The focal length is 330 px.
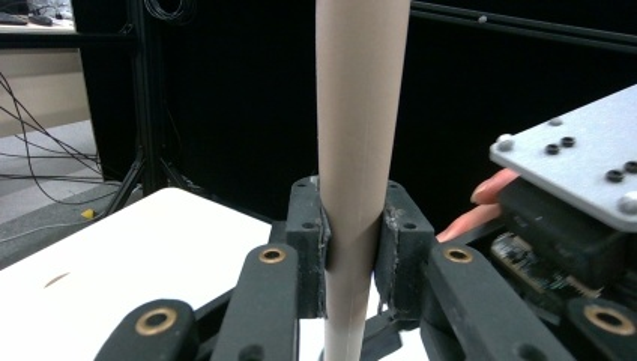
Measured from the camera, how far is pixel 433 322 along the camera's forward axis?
0.072 metres

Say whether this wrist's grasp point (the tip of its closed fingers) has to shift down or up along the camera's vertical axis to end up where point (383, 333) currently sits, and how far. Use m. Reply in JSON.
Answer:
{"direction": "down", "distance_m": 0.063}

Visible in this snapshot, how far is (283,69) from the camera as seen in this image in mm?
1130

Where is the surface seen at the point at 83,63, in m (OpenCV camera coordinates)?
(-0.836, -0.416, 1.150)

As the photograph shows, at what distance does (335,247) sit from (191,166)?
149.0cm

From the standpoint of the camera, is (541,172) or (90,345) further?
(90,345)

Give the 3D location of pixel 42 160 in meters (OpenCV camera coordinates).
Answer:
(-1.527, -0.115, 1.791)

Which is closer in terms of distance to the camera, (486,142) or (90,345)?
(90,345)

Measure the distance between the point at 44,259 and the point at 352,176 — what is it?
0.505m

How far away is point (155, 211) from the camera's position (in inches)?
21.27

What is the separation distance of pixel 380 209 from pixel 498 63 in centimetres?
100.4

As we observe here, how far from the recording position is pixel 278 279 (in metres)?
0.064

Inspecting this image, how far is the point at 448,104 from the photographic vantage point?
987 millimetres

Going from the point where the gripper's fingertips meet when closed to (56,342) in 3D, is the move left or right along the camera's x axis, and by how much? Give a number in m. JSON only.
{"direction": "left", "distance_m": 0.260}

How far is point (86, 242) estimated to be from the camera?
452mm

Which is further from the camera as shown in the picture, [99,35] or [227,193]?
[227,193]

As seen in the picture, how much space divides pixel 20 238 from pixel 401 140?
1.523 meters

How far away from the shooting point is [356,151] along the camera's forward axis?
3.01 inches

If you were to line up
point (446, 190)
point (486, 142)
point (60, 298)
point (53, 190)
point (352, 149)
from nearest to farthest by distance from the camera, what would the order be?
point (352, 149) < point (60, 298) < point (486, 142) < point (446, 190) < point (53, 190)

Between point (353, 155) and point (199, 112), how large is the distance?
1376 mm

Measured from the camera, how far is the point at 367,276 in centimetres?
10.1

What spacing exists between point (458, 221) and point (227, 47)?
1.188m

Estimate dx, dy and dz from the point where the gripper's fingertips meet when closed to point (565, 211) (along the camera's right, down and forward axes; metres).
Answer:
(0.084, 0.004, 0.009)

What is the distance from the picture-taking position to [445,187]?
42.54 inches

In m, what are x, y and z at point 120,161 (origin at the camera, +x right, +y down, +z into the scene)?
(-0.874, -0.085, 1.435)

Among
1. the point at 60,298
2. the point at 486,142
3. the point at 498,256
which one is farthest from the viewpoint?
the point at 486,142

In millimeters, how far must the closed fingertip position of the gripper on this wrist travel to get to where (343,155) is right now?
38
